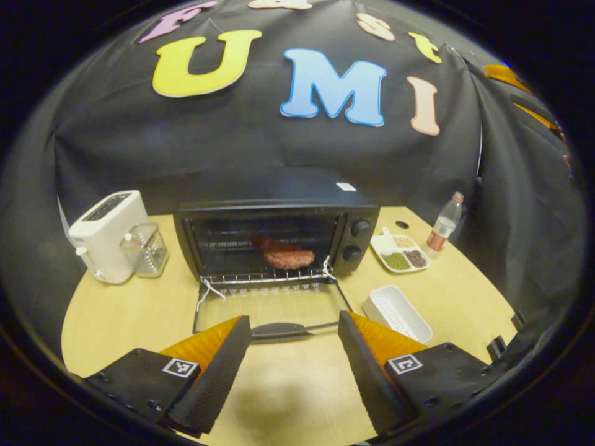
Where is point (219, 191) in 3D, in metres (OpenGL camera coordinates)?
(-0.149, 0.071, -0.357)

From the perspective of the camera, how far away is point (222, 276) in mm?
358

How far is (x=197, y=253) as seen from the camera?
1.056 feet

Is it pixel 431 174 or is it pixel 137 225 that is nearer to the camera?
pixel 137 225

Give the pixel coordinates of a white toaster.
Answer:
[106,235]

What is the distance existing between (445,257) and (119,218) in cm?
90.7

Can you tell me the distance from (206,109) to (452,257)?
36.28 inches

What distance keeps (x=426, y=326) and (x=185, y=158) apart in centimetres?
77.5

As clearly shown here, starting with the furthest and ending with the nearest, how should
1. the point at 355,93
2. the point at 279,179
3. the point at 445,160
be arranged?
the point at 445,160, the point at 355,93, the point at 279,179

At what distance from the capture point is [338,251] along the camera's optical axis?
36.4cm

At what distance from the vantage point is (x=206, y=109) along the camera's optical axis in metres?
0.45

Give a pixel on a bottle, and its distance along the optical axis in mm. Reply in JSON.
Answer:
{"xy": [445, 226], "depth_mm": 427}

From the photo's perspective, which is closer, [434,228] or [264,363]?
[264,363]

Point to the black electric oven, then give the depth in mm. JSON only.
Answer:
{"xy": [276, 204], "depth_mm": 308}

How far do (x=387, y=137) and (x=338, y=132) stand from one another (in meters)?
0.20

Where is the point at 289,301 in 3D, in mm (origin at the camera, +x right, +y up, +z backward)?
(-15, -173, -358)

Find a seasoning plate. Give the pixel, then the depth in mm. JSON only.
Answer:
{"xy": [400, 254], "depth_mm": 488}

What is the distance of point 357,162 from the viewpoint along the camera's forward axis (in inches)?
25.55

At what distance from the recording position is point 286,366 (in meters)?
0.23

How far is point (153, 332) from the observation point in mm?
239

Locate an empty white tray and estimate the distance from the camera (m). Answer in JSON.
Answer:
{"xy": [397, 313], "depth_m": 0.320}

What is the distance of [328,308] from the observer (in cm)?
34.5

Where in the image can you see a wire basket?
(143,248)
